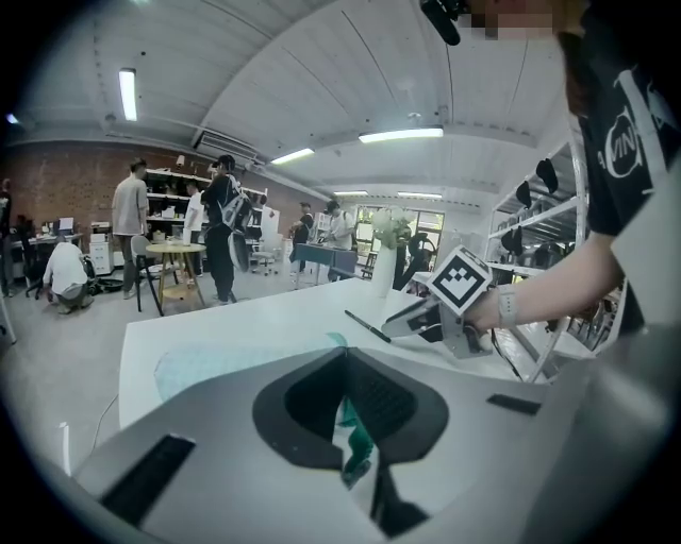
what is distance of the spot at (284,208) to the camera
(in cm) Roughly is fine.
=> 445 cm.
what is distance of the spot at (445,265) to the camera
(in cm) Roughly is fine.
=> 20 cm.
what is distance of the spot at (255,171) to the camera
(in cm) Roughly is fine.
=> 350 cm.
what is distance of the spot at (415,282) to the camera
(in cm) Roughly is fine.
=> 237 cm.
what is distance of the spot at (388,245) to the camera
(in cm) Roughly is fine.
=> 52 cm.
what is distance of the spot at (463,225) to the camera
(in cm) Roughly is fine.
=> 434 cm.
